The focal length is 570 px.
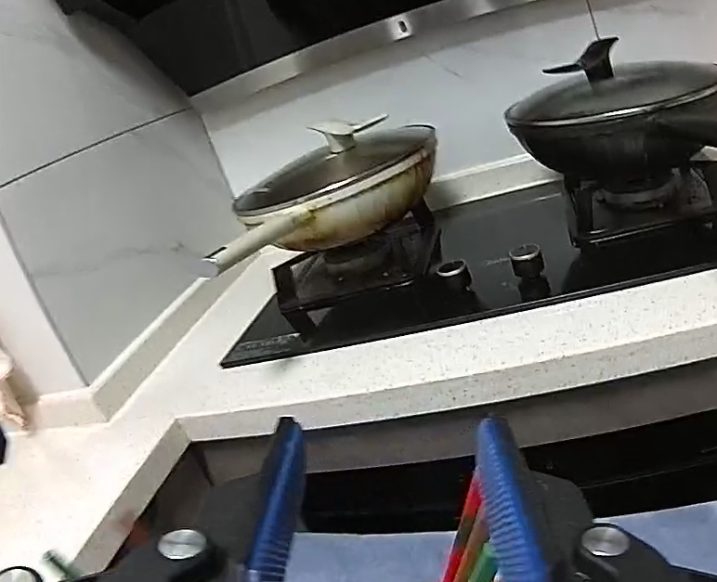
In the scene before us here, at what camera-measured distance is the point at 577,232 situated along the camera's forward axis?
721mm

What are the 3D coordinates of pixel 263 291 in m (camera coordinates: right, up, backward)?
(-0.167, 0.000, -1.003)

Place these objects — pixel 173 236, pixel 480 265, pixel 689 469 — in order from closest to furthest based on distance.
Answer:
pixel 689 469 → pixel 480 265 → pixel 173 236

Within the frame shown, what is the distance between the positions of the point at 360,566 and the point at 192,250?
0.728m

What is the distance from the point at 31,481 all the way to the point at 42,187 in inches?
16.06

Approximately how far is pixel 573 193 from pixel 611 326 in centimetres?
38.1

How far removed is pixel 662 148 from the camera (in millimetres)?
592

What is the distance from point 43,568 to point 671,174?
911mm

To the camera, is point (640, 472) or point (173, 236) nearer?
point (640, 472)

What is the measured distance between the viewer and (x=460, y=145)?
3.431 ft

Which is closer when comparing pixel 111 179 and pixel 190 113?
pixel 111 179

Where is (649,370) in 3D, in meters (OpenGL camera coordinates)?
(0.282, -0.078, -0.507)

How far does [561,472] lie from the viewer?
60.7 centimetres

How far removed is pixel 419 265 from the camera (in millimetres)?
822

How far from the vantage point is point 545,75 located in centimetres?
94.6

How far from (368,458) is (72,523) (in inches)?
13.85

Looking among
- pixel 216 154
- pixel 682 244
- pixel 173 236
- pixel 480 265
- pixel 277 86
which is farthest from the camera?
pixel 216 154

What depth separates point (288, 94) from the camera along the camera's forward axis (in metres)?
1.075

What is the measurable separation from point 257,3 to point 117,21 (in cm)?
25.5

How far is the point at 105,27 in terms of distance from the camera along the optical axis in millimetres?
882

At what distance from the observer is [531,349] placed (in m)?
0.555

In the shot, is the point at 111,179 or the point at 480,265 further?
the point at 111,179

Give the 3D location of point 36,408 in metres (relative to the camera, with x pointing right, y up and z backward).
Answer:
(-0.499, -0.180, -0.777)
